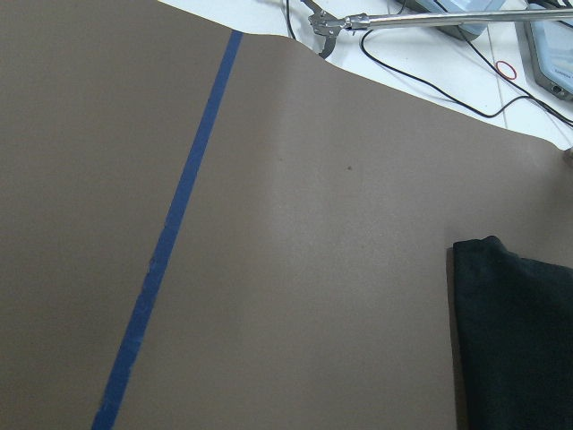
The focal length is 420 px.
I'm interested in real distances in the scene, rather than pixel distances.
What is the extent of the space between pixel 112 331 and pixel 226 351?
0.215 feet

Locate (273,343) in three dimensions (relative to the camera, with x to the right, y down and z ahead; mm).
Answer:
(-8, 78, 258)

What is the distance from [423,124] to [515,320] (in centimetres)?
19.2

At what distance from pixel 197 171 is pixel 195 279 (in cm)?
8.1

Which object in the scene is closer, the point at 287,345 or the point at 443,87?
the point at 287,345

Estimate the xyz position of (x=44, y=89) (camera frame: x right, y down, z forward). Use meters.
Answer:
(-0.172, -0.091, 0.294)

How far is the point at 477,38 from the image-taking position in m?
0.725

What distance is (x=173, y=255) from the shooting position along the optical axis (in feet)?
0.868

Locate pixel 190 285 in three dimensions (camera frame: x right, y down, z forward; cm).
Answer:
(-6.0, 4.2, 25.9)

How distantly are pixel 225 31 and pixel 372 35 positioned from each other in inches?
13.13

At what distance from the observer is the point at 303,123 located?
0.354 meters

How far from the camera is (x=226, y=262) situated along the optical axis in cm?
27.4

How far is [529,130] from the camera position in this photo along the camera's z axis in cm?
64.3

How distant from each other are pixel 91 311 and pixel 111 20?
24.4 cm

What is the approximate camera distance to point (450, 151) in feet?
1.294

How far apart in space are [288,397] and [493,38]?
29.44 inches

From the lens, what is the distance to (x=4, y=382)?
0.208m

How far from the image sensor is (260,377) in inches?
9.69

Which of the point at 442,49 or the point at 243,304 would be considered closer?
the point at 243,304

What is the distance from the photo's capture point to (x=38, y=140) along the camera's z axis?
0.274 meters

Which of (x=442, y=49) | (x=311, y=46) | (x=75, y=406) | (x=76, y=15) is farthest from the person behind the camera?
(x=442, y=49)

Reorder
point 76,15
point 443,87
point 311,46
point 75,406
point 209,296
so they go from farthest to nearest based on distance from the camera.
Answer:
point 443,87, point 311,46, point 76,15, point 209,296, point 75,406

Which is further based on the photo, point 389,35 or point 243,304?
point 389,35
